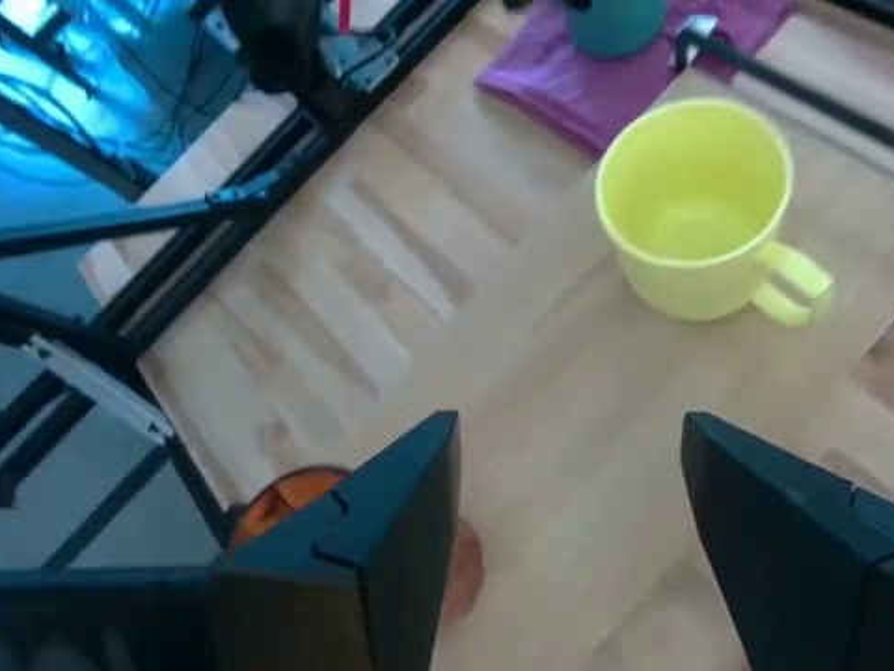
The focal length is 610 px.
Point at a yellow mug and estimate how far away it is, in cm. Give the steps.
Location: (695, 166)
Edge pixels: (668, 104), (736, 309)
Apparent span = sqrt((736 - 668)**2 + (309 - 104)**2) = 216 px
True span ~ 10.8 cm
Depth = focal length * true span / apparent span = 610 * 10.8 / 216 = 30.5 cm
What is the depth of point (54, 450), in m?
0.65
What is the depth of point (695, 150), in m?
0.30
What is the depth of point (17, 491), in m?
0.65
